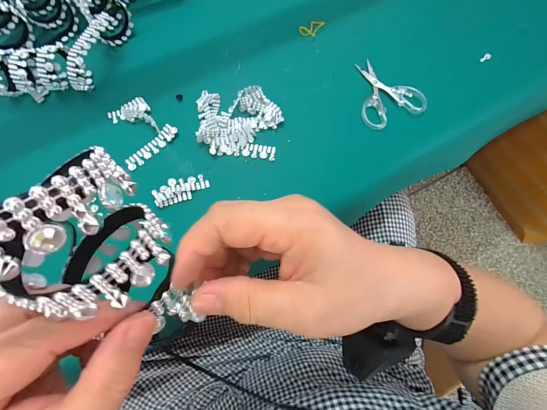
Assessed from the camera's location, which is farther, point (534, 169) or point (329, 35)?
point (534, 169)

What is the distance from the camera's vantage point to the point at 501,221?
1032 mm

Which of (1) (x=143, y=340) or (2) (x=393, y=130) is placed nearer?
(1) (x=143, y=340)

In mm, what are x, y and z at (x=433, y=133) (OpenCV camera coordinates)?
(222, -99, 358)

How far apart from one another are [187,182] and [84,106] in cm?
19.4

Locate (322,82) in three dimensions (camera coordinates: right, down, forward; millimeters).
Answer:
(72, -179, 377)

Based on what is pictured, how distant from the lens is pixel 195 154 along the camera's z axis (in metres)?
0.339

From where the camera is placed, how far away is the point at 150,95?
0.365 metres

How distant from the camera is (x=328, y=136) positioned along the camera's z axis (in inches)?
13.94

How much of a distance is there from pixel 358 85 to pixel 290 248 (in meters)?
0.344

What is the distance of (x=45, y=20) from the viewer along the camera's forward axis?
0.405m

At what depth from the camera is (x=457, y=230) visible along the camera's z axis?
1.033 m

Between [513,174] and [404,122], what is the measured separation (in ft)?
2.975

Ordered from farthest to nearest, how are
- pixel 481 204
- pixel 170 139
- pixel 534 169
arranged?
pixel 481 204, pixel 534 169, pixel 170 139

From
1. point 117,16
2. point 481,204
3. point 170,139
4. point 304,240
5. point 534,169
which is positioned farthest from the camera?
point 481,204

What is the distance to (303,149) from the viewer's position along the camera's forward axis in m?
0.344

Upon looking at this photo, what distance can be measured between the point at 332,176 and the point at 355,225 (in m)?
0.135

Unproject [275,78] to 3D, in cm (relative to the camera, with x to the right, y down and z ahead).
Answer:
(0.3, -18.7, 38.1)

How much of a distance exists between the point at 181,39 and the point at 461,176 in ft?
3.954

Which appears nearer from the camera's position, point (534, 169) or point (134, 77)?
point (134, 77)

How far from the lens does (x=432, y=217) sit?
1.056 m

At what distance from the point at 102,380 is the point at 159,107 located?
34.1cm

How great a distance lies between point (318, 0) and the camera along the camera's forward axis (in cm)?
43.6
